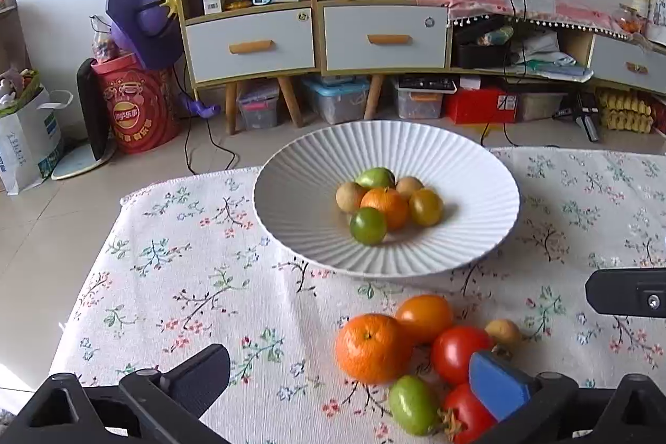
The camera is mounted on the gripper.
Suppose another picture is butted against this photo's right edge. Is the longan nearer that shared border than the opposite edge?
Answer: yes
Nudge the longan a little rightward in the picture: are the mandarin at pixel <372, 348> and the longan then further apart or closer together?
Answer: further apart
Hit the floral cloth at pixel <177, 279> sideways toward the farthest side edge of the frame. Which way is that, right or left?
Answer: right
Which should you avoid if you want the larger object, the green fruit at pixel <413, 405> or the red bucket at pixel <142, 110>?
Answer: the green fruit
